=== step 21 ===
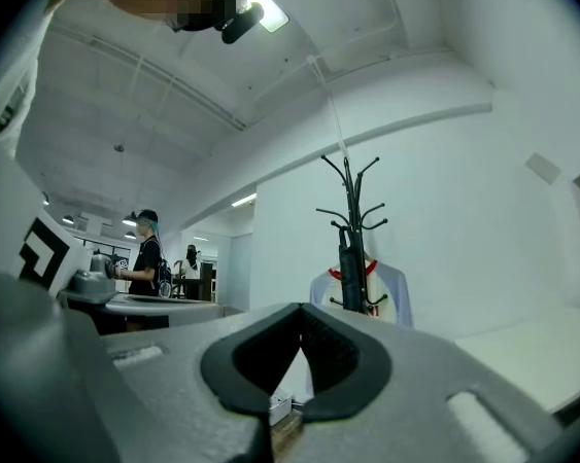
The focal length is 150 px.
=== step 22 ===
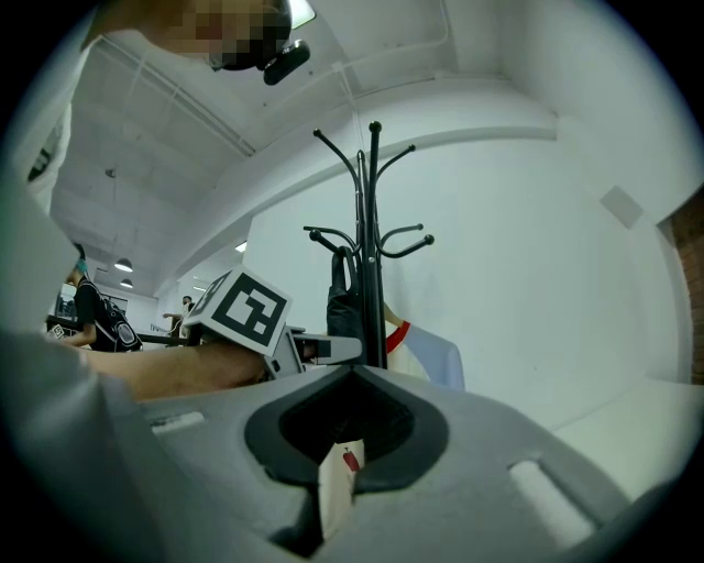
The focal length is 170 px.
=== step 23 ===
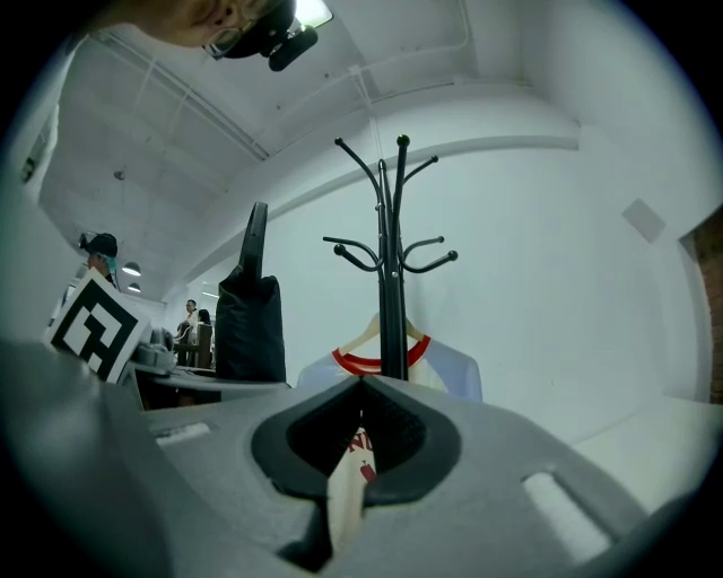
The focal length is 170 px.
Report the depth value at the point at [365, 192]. 93.7 centimeters
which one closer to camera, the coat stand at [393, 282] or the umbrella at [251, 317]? The umbrella
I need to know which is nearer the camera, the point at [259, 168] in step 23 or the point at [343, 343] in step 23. The point at [343, 343] in step 23
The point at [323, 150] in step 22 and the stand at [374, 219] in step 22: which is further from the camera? The point at [323, 150] in step 22
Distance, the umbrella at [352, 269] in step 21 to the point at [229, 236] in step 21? 529.0 centimeters
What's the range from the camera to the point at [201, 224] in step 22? 215.3 centimeters
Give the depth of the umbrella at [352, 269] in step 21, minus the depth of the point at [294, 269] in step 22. -32.2 centimeters
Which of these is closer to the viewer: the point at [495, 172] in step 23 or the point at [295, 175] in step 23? The point at [495, 172] in step 23
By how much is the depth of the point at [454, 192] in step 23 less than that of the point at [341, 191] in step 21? 41.4 centimeters
